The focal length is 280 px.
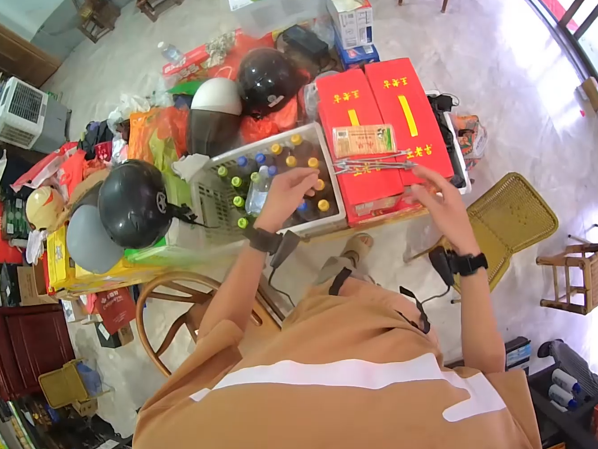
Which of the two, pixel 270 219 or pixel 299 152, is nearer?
pixel 270 219

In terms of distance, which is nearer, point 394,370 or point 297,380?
point 297,380

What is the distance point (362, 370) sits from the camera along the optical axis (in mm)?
254

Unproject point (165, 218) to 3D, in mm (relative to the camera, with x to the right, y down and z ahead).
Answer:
(-372, -16, 700)

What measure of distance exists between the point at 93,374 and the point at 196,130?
2498 mm

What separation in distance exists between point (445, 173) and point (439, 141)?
0.072 m

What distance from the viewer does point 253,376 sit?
0.239 m

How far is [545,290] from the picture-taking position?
1176 millimetres

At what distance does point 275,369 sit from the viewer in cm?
24.7

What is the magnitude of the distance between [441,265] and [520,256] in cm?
139.3

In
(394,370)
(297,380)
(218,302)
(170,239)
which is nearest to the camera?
(297,380)

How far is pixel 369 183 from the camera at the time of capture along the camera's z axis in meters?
0.565

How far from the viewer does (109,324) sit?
1395mm

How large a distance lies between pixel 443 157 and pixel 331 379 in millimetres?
507

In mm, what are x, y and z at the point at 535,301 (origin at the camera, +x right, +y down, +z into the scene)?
(1494, 491, 1217)

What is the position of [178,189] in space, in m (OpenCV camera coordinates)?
(-0.379, -0.109, 0.800)

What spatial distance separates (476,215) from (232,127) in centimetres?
112.1

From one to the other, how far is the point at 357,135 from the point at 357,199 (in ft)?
0.451

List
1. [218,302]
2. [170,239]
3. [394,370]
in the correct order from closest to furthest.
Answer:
1. [394,370]
2. [218,302]
3. [170,239]

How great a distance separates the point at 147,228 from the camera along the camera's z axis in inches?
25.56

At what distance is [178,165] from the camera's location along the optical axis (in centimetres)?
86.1

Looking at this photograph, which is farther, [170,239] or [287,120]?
[287,120]

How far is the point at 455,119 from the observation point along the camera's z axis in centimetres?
127.4
